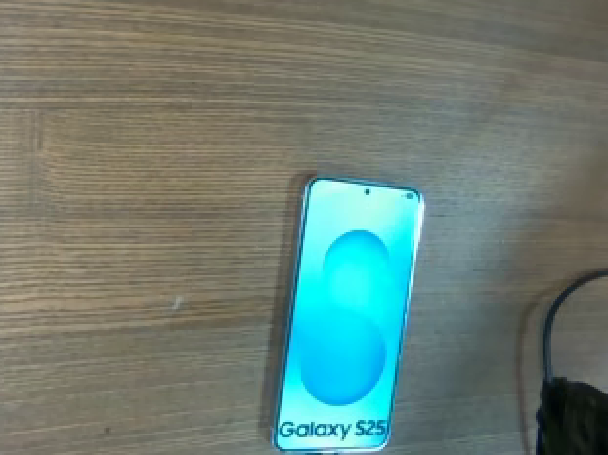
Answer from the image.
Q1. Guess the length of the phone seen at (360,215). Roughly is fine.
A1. It comes to about 0.15 meters.

